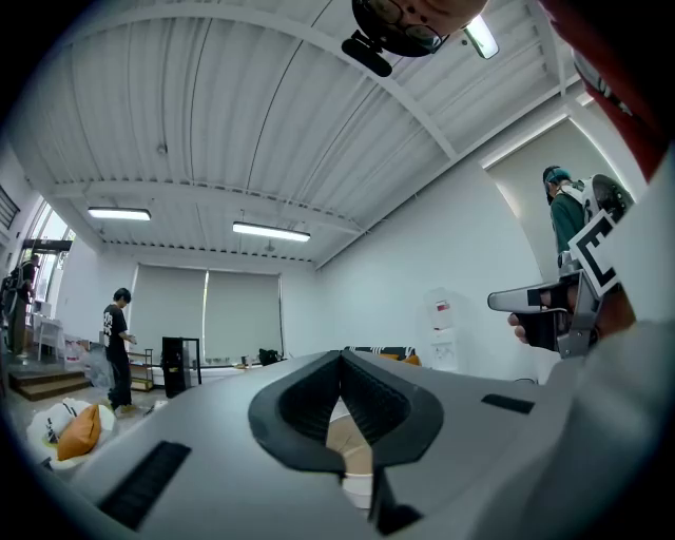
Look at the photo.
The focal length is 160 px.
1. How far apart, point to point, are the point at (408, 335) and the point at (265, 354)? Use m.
2.35 meters.
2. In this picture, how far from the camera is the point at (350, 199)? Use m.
2.28 meters.
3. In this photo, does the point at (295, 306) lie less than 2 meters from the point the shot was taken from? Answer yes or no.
No.
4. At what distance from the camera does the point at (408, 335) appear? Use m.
1.91 meters.
